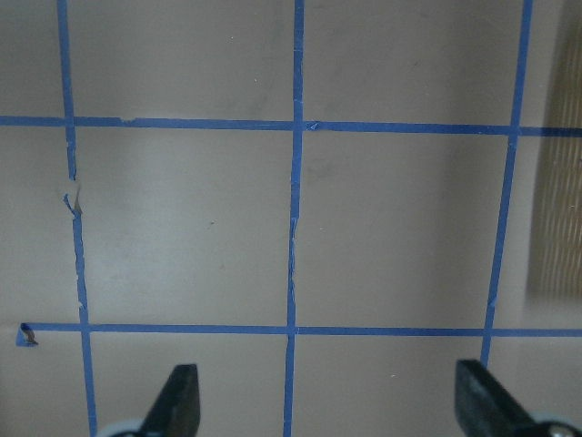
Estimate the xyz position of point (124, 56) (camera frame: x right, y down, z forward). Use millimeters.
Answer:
(-176, -169, 441)

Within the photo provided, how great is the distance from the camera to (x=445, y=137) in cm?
46.4

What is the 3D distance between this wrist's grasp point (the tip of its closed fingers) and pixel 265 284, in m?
0.339

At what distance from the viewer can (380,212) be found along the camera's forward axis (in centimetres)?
48.0

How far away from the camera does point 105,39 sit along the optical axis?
1.436 feet

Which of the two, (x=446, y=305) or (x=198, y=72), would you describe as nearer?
(x=198, y=72)

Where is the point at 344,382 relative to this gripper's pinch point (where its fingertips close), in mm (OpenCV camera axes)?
(52, 146, 364)

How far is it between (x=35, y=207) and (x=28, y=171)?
0.131ft

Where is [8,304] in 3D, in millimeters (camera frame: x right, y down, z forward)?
(-335, 101, 496)

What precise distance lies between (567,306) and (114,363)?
1.816 ft

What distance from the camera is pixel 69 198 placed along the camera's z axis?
18.55 inches

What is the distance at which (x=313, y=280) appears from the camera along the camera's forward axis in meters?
0.496

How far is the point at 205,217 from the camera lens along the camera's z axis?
47.8 centimetres

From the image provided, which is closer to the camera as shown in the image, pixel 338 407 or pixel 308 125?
pixel 308 125

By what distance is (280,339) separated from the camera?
20.09 inches

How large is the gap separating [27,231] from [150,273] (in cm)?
14.5

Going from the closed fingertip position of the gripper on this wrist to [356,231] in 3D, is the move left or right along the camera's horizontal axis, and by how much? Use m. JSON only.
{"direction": "right", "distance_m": 0.062}

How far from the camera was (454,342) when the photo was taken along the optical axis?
0.515m

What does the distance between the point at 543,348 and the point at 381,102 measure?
0.361 meters

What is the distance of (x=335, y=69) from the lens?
17.63 inches

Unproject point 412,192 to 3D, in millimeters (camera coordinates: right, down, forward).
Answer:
(134, -29, 476)

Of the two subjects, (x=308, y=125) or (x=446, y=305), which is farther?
(x=446, y=305)

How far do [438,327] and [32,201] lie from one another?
492 millimetres

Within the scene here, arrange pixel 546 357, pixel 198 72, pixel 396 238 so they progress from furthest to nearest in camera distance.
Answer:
1. pixel 546 357
2. pixel 396 238
3. pixel 198 72

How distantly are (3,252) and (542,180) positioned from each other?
2.030ft

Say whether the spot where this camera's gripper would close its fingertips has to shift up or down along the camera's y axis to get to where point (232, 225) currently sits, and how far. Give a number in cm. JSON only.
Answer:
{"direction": "up", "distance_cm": 5.0}

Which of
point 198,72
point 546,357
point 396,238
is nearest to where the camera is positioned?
point 198,72
